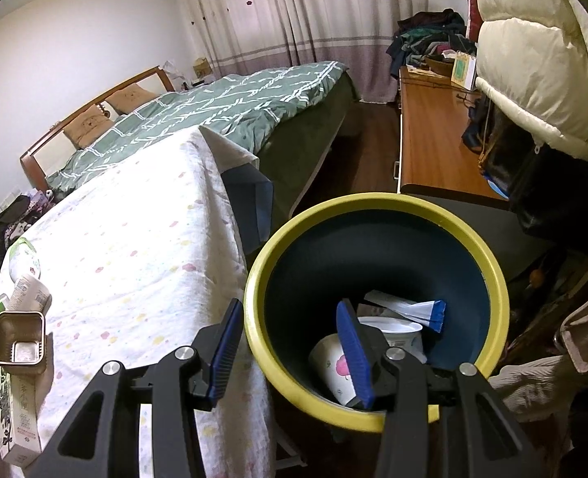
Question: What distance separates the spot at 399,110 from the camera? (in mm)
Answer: Roughly 2204mm from the viewpoint.

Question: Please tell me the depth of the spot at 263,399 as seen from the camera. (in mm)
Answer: About 169mm from the camera.

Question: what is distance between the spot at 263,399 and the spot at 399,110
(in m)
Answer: Around 2.735m.

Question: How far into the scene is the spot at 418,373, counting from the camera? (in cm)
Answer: 6.3cm from the camera.

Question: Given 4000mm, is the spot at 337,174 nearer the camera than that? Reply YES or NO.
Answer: YES

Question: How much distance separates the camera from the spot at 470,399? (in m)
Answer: 0.049m or so.

